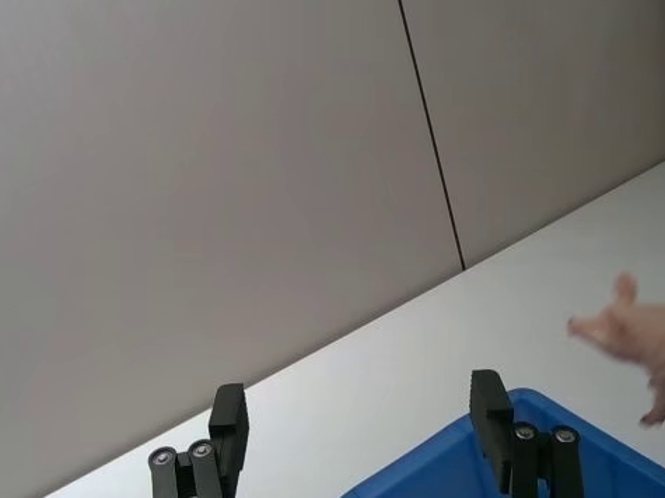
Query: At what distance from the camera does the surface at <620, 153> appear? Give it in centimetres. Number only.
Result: 75.6
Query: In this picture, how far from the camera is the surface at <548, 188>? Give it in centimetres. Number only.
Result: 71.0
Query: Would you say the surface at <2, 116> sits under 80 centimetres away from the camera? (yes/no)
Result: yes
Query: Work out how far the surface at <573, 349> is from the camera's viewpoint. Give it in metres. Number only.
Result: 0.483
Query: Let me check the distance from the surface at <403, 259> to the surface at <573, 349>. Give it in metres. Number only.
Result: 0.208
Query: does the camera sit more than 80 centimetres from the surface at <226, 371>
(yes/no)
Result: no
